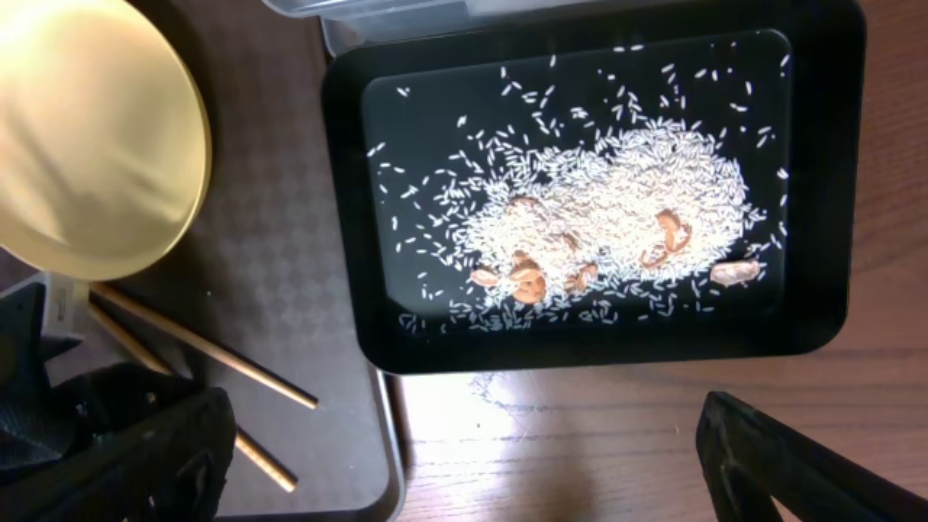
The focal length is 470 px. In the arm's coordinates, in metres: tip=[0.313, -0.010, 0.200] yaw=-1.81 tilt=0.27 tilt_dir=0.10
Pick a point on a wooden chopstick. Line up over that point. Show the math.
Wooden chopstick: pixel (137, 309)
Spot straight below the gripper: (491, 255)
Error right in the image ≈ -0.251 m
Error up in the image ≈ -0.045 m
Image right, in the arm's axes = (cos(yaw), sin(yaw)) = (cos(-1.81), sin(-1.81)) = (-0.237, -0.972)
Image up, in the arm's axes = (-sin(yaw), cos(yaw)) = (0.972, -0.237)
Move = error right * image right + error up * image up = -0.251 * (-0.237, -0.972) + (-0.045) * (0.972, -0.237) = (0.016, 0.255) m
Target = tip + move = (0.313, -0.010) + (0.016, 0.255) = (0.329, 0.245) m
Length of the move = sqrt(0.016^2 + 0.255^2) = 0.256 m
Lined up to begin with (within 0.02 m)? 0.256 >= 0.02, so no
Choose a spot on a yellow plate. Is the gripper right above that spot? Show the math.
Yellow plate: pixel (105, 128)
Spot straight below the gripper: (491, 255)
Error right in the image ≈ -0.256 m
Error up in the image ≈ 0.080 m
Image right, in the arm's axes = (cos(yaw), sin(yaw)) = (cos(-1.81), sin(-1.81)) = (-0.237, -0.972)
Image up, in the arm's axes = (-sin(yaw), cos(yaw)) = (0.972, -0.237)
Move = error right * image right + error up * image up = -0.256 * (-0.237, -0.972) + 0.080 * (0.972, -0.237) = (0.138, 0.230) m
Target = tip + move = (0.313, -0.010) + (0.138, 0.230) = (0.451, 0.220) m
Length of the move = sqrt(0.138^2 + 0.230^2) = 0.268 m
Lined up (within 0.02 m)? 0.268 >= 0.02, so no
